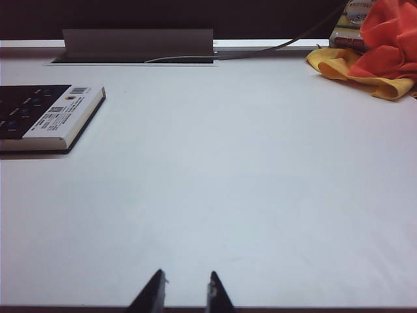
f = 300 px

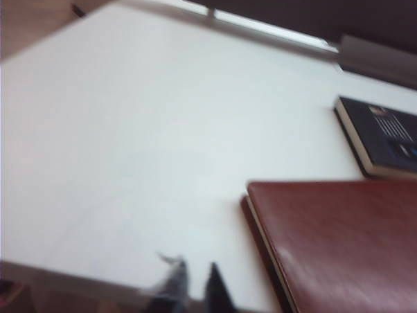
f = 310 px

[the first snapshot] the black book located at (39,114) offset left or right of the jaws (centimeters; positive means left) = 24
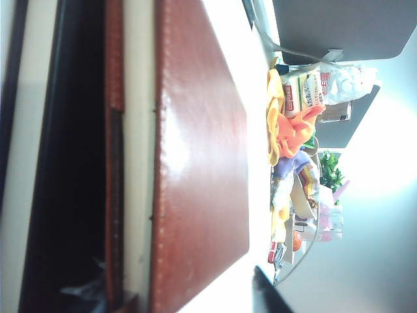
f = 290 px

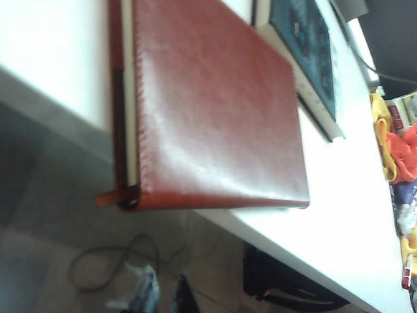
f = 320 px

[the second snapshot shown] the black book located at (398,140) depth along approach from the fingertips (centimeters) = 31
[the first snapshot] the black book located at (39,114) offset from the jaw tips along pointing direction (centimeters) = 31
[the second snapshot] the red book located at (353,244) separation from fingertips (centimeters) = 20
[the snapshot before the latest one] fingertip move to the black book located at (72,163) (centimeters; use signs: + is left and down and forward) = 4, -3, 3
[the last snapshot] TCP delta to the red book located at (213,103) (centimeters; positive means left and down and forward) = -2, -1, 13
